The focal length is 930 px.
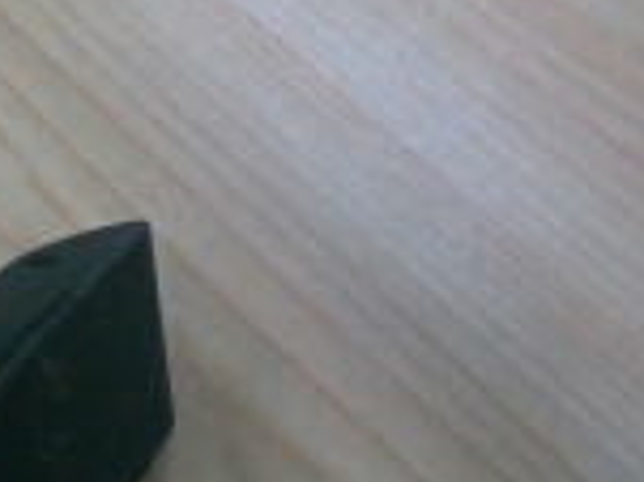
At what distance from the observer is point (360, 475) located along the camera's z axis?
145mm

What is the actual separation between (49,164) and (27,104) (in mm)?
13

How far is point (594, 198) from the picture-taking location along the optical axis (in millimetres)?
167

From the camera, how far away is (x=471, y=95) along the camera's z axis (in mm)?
177

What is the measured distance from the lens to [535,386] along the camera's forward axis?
15.2 cm

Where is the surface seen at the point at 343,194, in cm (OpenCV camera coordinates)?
(0.4, -0.8, 16.7)

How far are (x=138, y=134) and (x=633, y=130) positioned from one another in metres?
0.092

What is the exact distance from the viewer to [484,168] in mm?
170

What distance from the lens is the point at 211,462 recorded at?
14.6cm

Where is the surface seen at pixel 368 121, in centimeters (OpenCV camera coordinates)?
(0.9, -2.2, 17.4)

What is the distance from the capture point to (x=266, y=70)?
178 millimetres

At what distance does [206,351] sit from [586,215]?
0.070 metres

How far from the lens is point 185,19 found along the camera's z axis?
18.3 cm

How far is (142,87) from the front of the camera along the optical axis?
17.6 centimetres

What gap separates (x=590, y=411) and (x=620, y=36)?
0.080m

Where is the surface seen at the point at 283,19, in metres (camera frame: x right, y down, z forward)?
(-0.007, -0.043, 0.183)
